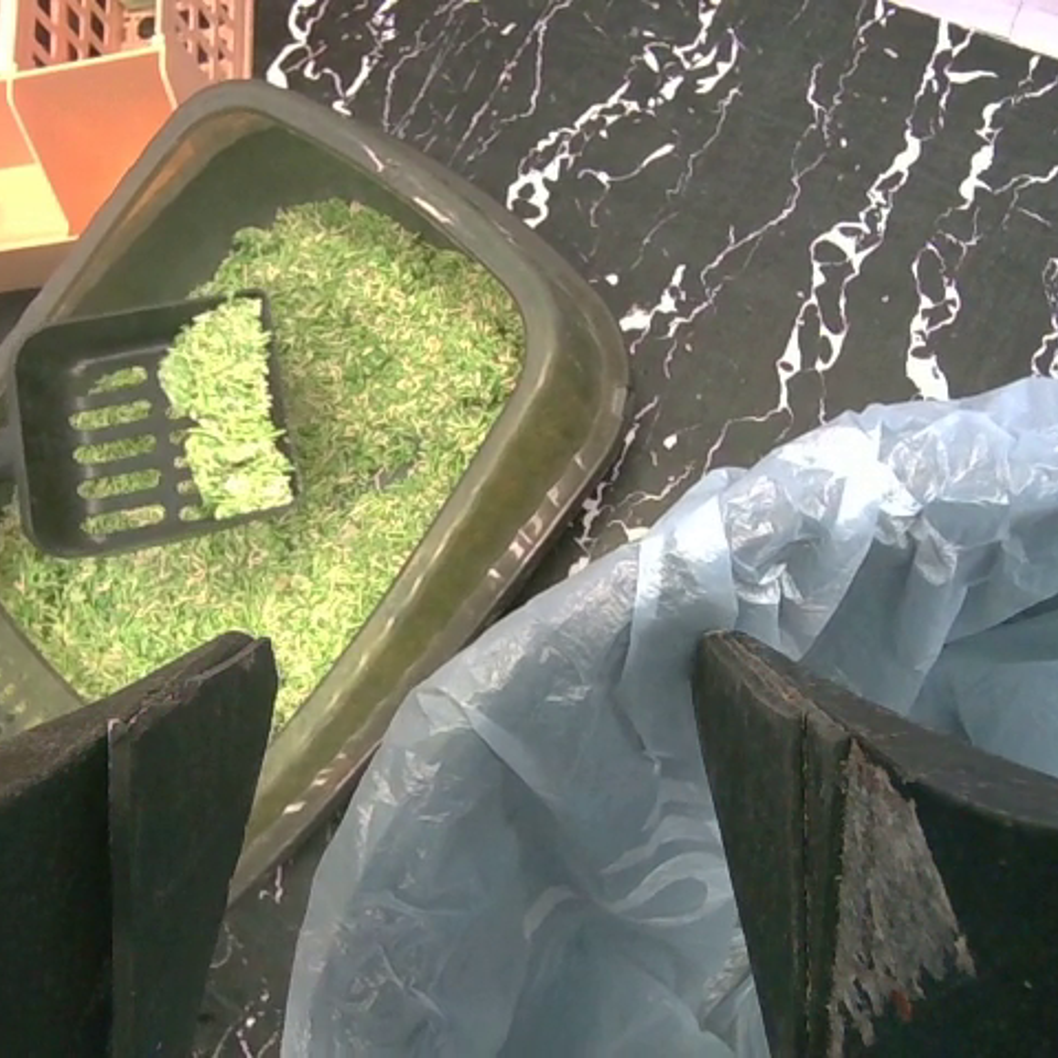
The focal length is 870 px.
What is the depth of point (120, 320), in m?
0.360
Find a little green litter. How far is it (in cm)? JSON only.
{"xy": [400, 336], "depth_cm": 42.9}
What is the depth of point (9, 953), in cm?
8.1
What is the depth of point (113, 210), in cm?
37.9
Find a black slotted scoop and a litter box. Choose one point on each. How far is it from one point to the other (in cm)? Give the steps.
Black slotted scoop: pixel (106, 474), depth: about 36.3 cm
Litter box: pixel (247, 153), depth: about 40.5 cm
Gap across the image: about 16.1 cm
Depth gap = 40.5 - 36.3 = 4.2 cm
Distance = sqrt(gap across the image^2 + depth gap^2) = sqrt(16.1^2 + 4.2^2) = 16.6 cm
